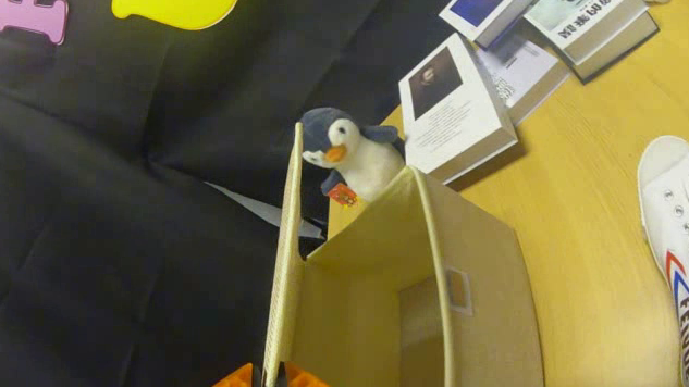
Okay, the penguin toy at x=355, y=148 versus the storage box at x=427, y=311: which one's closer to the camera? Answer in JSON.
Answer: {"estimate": "storage box"}
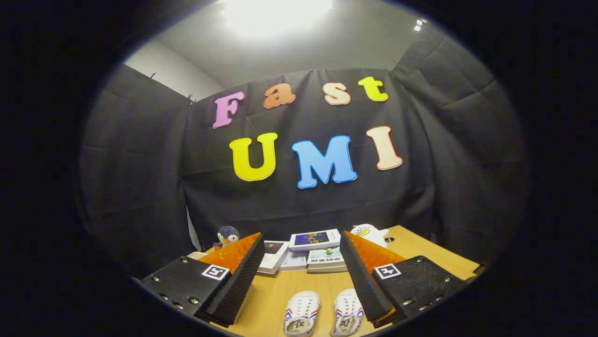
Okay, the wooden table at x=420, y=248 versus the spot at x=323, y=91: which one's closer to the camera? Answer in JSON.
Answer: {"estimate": "wooden table at x=420, y=248"}
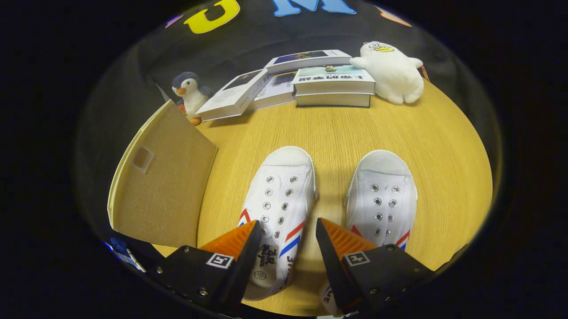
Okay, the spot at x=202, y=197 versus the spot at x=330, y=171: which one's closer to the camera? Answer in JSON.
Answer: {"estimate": "spot at x=330, y=171"}
